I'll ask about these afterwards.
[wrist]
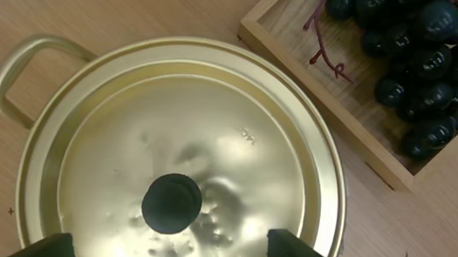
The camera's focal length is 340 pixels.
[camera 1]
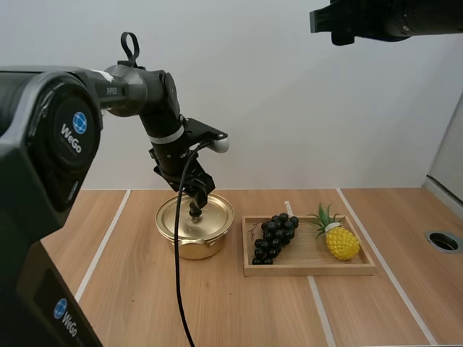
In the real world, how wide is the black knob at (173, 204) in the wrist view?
Looks like 3.1 centimetres.
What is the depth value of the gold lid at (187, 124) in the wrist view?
The gold lid at (187, 124) in the wrist view sits about 17.8 centimetres away.
